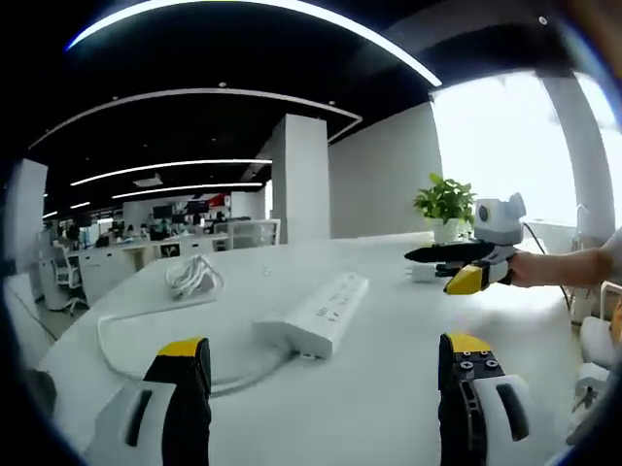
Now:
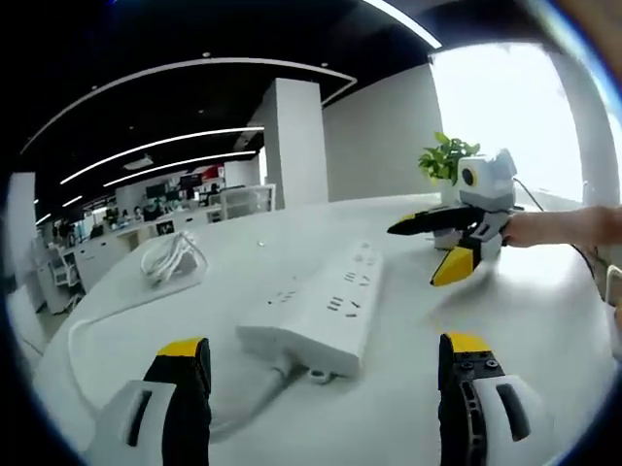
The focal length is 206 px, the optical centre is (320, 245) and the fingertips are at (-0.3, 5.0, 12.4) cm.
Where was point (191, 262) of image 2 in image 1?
[210, 282]
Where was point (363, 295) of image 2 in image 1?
[349, 309]
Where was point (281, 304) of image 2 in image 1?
[284, 311]
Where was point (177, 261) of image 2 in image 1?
[199, 280]
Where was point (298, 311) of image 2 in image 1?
[299, 314]
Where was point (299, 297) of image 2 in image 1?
[299, 308]
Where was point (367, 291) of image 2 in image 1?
[352, 306]
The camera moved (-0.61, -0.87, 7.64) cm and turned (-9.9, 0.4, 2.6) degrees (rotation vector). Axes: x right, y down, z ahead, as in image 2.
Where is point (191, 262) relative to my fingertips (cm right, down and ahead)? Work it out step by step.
Same point in image 1: (210, 282)
Lens distortion: too large to triangulate
Depth by eye ~ 28.6 cm
Right of the camera ~ -20.7 cm
Down from the camera ~ 2.8 cm
From the fingertips = (right, down, depth) - fingertips = (-20.7, 2.8, 28.6) - (-0.3, 5.0, 12.4) = (-20.4, -2.2, 16.2) cm
Is that point where the fingertips would close? no
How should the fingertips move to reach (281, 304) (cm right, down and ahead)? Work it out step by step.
Same point in image 1: (284, 311)
Lens distortion: small
Corrected for the turn = (284, 311) rotated by (9.9, -0.4, -2.6) degrees = (286, 275)
Parallax in y = 275 - 304 = -29 px
Pixels from centre = 275 - 245 = 30 px
Depth = (focal length * move down - pixels from centre * move ahead) / parallax = (206 * (-0.87) - 30 * 7.64) / (-29) = (-179.22 - 229.2) / (-29) = -408.42 / (-29) = 14.1 cm
Right of the camera ~ -2.8 cm
Down from the camera ~ 4.2 cm
From the fingertips = (right, down, depth) - fingertips = (-2.8, 4.2, 14.1) - (-0.3, 5.0, 12.4) = (-2.5, -0.8, 1.7) cm
Is that point where the fingertips would close? no
